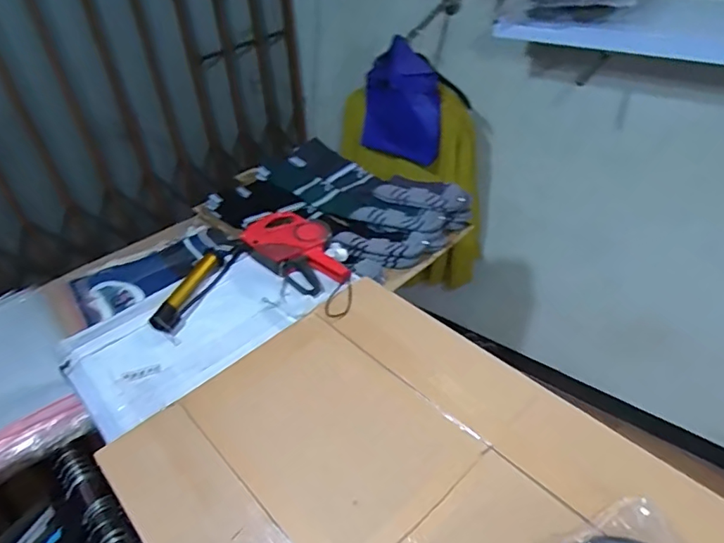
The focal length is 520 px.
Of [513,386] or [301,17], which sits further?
[301,17]

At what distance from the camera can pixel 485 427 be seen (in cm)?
68.8

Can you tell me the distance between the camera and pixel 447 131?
1598 millimetres

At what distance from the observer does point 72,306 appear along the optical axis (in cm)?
105.7

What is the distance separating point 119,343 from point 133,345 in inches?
0.95

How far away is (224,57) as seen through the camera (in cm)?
205.1

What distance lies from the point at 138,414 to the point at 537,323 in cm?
149.3

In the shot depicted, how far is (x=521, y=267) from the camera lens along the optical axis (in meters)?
1.848

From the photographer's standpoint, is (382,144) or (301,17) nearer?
(382,144)

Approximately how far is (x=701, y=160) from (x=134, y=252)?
5.049ft

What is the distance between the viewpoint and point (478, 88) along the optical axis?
5.591 ft

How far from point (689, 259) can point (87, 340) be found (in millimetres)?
1638

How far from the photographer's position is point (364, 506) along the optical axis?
1.997ft

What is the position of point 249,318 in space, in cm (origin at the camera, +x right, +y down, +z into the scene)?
(-19.4, 8.2, 88.0)

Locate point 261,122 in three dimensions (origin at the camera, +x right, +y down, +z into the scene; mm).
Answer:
(-441, -652, 2259)

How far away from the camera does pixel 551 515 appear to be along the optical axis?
1.920 ft

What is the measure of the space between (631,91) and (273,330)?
1.247m

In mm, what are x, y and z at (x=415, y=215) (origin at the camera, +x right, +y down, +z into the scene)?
(120, -127, 1191)

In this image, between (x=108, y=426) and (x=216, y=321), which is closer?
(x=108, y=426)

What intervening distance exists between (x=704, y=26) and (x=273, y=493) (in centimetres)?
145.3

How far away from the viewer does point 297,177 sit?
4.633 feet

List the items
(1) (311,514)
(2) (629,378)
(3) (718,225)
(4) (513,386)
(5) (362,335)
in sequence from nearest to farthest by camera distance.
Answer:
(1) (311,514) < (4) (513,386) < (5) (362,335) < (3) (718,225) < (2) (629,378)

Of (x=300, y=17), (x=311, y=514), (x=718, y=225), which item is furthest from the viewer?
(x=300, y=17)
